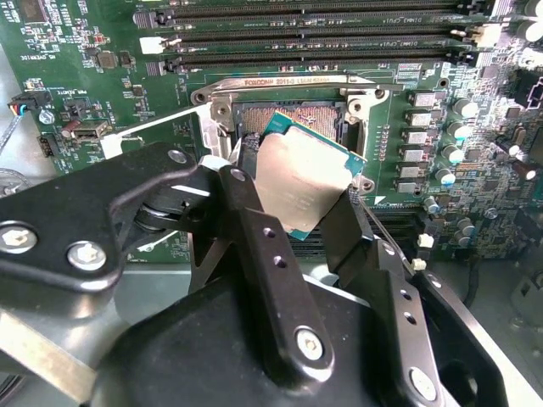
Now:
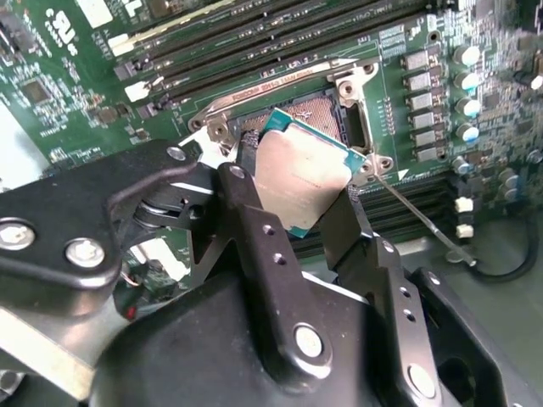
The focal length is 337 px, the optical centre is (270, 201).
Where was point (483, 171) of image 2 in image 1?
[446, 215]
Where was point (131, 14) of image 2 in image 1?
out of view
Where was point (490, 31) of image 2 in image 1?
[489, 94]
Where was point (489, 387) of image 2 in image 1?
on the gripper
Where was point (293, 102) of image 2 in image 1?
[302, 104]
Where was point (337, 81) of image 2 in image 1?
[349, 97]
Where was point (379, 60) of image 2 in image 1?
[391, 89]
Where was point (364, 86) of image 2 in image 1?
[371, 108]
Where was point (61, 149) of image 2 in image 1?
[40, 80]
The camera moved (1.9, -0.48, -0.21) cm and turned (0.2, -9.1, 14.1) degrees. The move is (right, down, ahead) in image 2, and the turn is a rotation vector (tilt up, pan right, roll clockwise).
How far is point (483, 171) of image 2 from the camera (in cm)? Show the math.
Same point in image 1: (446, 215)
Lens distortion: small
Corrected for the turn = (446, 215) rotated by (-0.2, 9.1, -14.1) degrees = (518, 163)
Disparity in x = 518 − 483 = 35 px
Pixels from centre = 518 − 270 = 248 px
Depth = (focal length × move right − pixels from centre × move ahead) / disparity = (337 × 1.9 − 248 × (-0.21)) / 35 = (640.3 − (-52.08)) / 35 = 692.38 / 35 = 19.8 cm
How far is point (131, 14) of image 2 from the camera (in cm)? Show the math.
Same point in image 1: out of view, so can't triangulate
Estimated depth ≈ 15.6 cm
